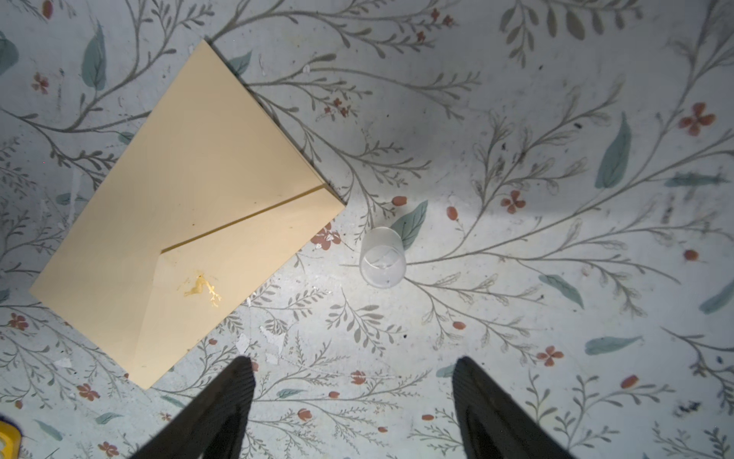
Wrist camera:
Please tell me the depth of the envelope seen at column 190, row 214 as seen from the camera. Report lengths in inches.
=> 6.3 in.
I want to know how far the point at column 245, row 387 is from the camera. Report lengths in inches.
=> 3.4 in.
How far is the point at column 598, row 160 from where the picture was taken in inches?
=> 5.2 in.
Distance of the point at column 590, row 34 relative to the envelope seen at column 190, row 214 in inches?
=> 9.0 in.
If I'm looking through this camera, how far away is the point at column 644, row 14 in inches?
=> 4.5 in.
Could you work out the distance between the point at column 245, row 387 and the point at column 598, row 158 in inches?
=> 7.4 in.
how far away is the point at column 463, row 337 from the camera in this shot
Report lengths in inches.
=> 6.7 in.
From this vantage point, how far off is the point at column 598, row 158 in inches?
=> 5.2 in.
